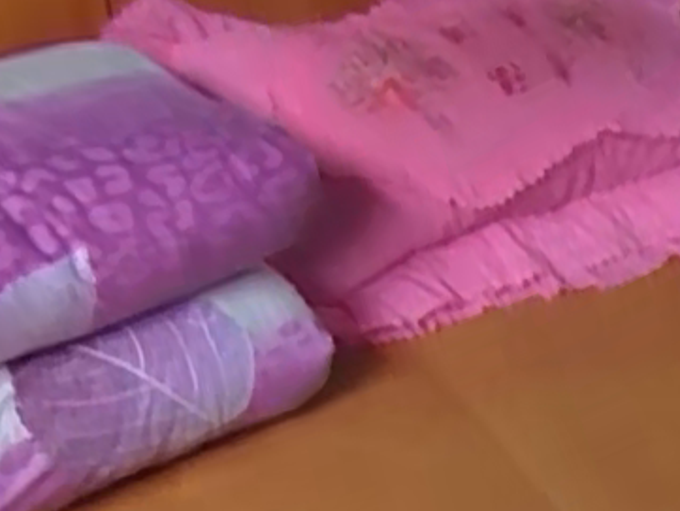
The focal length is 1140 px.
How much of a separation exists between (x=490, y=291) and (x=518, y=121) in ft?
0.538

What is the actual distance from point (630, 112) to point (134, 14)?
0.479 meters

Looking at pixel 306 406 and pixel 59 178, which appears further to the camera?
pixel 306 406

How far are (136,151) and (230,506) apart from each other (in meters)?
0.251

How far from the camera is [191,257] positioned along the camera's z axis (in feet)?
2.685

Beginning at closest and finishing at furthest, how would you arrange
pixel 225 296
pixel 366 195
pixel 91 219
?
pixel 91 219 < pixel 225 296 < pixel 366 195

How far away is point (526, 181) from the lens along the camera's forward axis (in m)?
1.034

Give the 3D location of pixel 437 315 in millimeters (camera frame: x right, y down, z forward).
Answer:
(86, 53, 997)

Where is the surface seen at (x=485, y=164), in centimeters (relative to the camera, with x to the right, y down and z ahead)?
(13.1, -8.2, 102.1)

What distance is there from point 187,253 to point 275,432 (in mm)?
156

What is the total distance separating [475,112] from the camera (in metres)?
1.052

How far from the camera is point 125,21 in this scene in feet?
3.685

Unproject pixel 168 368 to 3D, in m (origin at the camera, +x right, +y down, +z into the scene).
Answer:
(-0.115, 0.077, 0.788)

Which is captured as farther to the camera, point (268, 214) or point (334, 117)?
point (334, 117)

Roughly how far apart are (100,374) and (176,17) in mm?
481

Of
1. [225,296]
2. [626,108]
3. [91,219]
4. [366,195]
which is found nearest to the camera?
[91,219]

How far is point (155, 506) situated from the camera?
2.681 ft

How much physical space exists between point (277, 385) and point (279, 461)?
0.186 feet

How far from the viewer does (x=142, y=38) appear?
1.165 metres

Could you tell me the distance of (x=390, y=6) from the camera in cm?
112.7

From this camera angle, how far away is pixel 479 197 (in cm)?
101.6

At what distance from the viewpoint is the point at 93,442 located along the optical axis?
30.95 inches

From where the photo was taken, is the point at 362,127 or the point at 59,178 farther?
the point at 362,127
